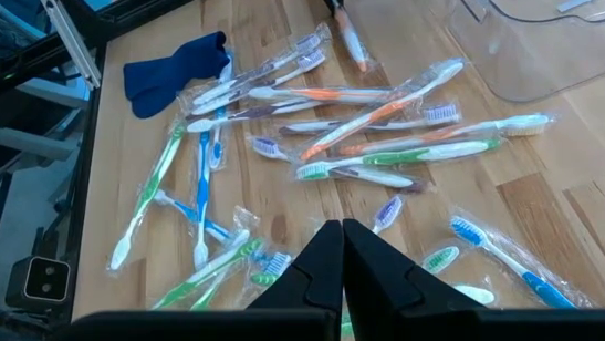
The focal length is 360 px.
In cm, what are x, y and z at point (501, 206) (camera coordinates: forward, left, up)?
(29.1, -16.5, -3.0)

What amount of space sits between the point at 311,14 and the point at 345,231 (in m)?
0.450

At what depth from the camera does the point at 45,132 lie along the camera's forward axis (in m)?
1.164

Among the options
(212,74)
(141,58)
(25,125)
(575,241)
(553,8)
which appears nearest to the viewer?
(575,241)

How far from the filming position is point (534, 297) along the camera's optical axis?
0.254m

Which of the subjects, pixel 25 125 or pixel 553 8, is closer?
pixel 553 8

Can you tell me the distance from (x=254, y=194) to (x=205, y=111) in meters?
0.136

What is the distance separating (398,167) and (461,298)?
28.4 centimetres

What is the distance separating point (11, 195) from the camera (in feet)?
6.159

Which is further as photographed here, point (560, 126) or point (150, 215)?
point (150, 215)

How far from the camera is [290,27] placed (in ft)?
1.593

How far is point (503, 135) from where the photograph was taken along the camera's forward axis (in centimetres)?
31.6

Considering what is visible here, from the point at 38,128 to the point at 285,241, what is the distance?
3.811 feet

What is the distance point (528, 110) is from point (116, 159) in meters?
0.482

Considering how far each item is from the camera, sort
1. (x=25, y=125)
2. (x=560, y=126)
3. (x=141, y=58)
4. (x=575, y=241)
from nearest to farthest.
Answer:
(x=575, y=241)
(x=560, y=126)
(x=141, y=58)
(x=25, y=125)

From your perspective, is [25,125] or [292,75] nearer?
[292,75]

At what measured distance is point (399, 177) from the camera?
327 mm

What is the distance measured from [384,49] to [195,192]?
27.0 cm

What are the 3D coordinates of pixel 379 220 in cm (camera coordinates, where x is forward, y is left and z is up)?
(31.5, -6.9, -4.4)

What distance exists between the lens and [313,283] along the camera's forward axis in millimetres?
66

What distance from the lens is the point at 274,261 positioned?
32.8 cm

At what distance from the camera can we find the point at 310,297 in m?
0.061

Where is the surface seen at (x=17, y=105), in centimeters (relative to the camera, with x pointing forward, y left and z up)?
(109.2, 85.8, 19.5)
